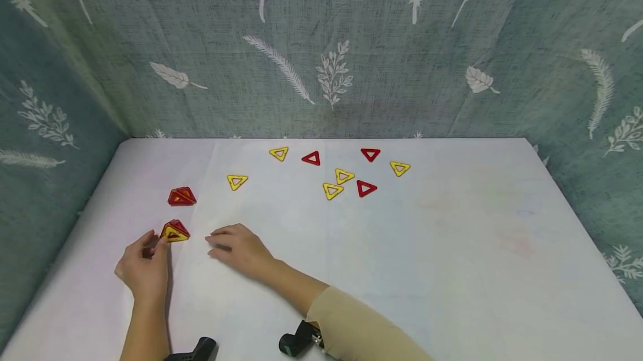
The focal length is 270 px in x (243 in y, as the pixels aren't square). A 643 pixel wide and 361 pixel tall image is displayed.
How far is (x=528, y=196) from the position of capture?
581 millimetres

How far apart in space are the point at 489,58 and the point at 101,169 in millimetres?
848

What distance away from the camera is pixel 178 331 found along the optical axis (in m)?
0.431

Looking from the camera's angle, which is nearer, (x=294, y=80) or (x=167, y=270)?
(x=167, y=270)

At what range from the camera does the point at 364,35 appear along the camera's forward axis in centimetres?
49.1

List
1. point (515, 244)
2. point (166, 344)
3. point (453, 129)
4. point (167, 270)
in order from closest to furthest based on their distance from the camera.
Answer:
point (166, 344) < point (167, 270) < point (515, 244) < point (453, 129)

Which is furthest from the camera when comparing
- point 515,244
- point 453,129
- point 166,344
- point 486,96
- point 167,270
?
point 453,129

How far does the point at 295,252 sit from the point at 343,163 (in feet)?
0.813

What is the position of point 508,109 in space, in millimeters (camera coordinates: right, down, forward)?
(424, -180, 628)

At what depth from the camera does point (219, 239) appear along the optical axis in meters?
0.485

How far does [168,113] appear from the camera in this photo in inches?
24.31

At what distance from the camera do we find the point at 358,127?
65.1 centimetres

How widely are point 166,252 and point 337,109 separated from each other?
46.0cm

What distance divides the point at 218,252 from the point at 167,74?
404mm

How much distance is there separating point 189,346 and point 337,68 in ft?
1.923

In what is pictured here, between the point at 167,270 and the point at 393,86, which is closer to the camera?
the point at 167,270

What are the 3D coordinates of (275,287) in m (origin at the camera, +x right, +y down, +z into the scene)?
(-0.076, 0.195, 0.452)

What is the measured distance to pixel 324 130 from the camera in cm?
65.9

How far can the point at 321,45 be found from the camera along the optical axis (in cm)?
50.0

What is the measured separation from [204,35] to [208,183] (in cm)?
31.8

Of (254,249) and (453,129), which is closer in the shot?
(254,249)

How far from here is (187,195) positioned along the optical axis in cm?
55.5

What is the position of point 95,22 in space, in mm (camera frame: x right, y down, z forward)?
(-388, -302, 460)
